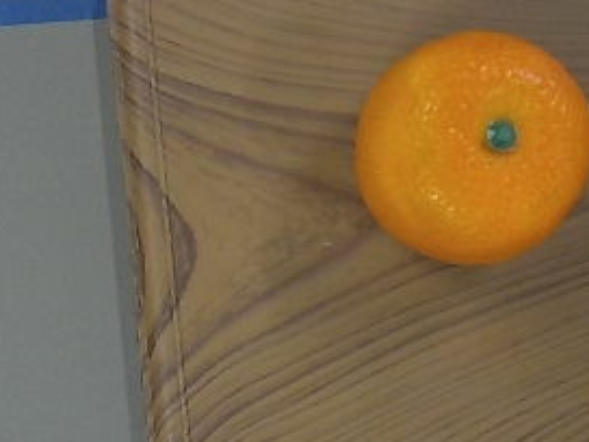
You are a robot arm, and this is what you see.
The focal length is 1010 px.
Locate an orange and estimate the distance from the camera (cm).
<477, 150>, 30.7 cm
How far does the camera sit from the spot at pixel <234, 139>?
35.2 cm
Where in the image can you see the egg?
The camera can't see the egg from here.
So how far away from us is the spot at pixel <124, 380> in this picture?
35.5 cm
